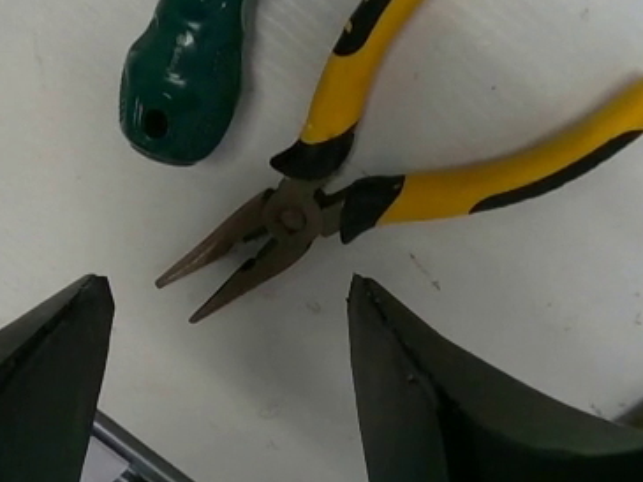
How big is the gap between the gripper tips and the yellow-handled steel pliers at pixel <295, 213>? [millimeters] Digits only. -> 66
Which way is the stubby green-handled screwdriver from the fingertips, left or right, and how far? [millimeters] Digits only. Use signs: + is right. -> -14
How much farther forward along the gripper's axis is the stubby green-handled screwdriver than the fingertips? [millimeters] Digits only. -> 60
